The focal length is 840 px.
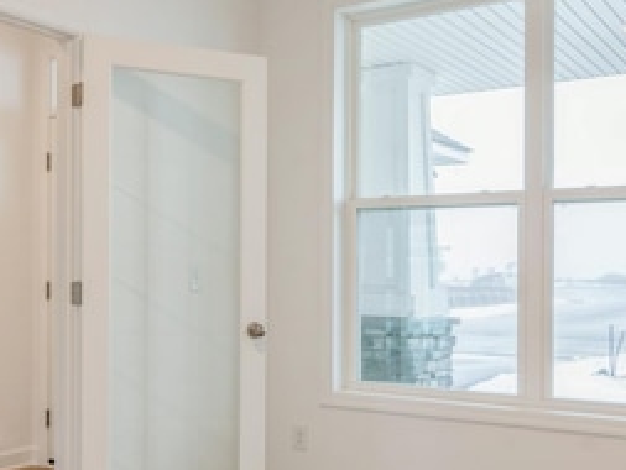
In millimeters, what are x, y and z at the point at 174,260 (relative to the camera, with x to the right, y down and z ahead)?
(-575, 110, 3449)

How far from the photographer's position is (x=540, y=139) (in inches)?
140

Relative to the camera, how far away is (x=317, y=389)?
13.1ft

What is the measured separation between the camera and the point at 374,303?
3.99 metres

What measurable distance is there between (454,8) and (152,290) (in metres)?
1.84

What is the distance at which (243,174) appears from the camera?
351cm

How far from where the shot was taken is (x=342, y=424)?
3.91 meters

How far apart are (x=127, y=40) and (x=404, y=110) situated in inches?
54.2

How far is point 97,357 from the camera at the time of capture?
3098 mm

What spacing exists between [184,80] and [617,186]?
179cm

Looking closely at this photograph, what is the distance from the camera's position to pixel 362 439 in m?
3.85

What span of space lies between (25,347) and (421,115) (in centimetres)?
274

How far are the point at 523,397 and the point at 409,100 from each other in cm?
144

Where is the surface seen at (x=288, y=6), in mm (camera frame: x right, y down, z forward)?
(-126, -1113, 4154)

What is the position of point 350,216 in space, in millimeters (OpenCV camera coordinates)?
(172, -84, 4009)

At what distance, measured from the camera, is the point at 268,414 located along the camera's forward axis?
412 centimetres

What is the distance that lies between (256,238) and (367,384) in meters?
0.96

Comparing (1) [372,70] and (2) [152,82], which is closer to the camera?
(2) [152,82]

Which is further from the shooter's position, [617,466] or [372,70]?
[372,70]

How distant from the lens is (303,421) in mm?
4022

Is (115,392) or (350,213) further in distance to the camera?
(350,213)
